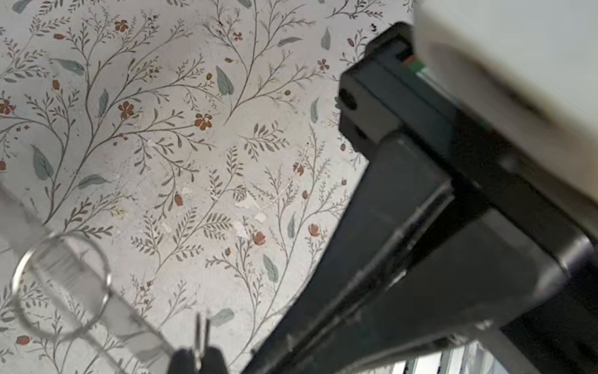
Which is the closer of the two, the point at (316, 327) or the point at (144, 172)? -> the point at (316, 327)
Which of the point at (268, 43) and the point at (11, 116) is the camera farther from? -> the point at (268, 43)
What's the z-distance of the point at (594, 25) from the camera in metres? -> 0.059 m
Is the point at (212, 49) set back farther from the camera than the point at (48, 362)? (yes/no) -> yes
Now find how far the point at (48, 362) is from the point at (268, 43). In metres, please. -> 0.357 m
